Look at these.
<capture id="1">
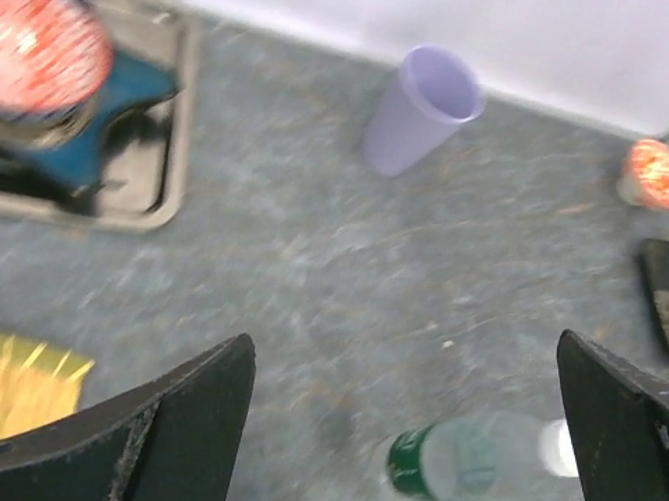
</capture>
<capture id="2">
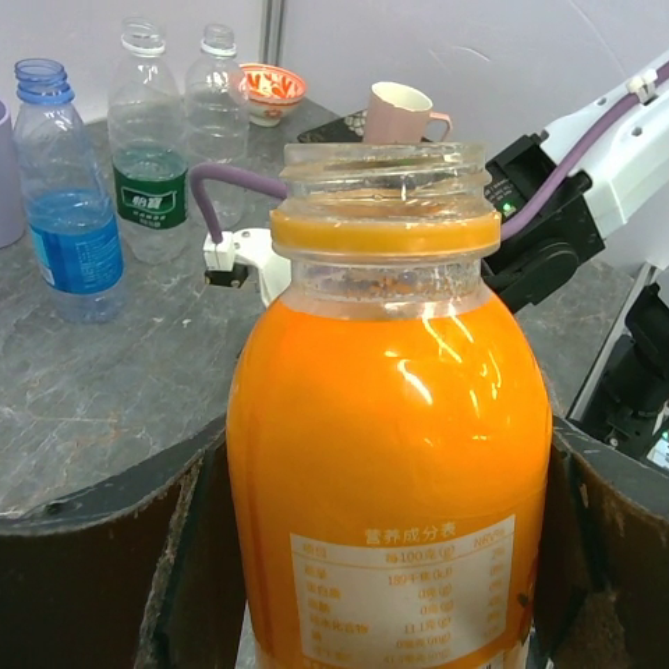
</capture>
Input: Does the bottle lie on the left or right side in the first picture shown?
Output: right
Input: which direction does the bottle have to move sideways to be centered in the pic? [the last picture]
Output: right
